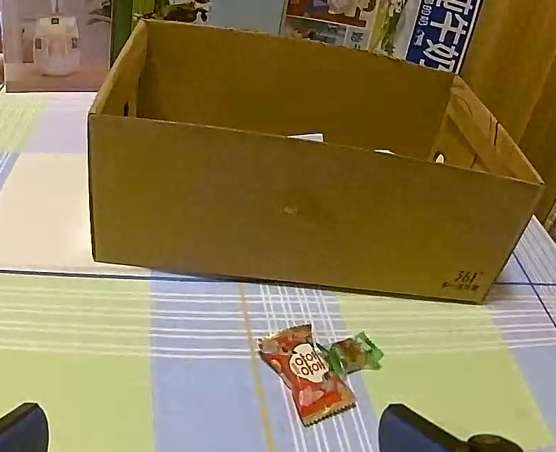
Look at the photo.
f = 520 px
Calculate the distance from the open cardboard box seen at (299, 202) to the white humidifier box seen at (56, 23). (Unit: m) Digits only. 0.395
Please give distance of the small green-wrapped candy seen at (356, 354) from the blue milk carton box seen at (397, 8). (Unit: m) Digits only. 0.504
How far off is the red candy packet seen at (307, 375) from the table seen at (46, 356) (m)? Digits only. 0.173
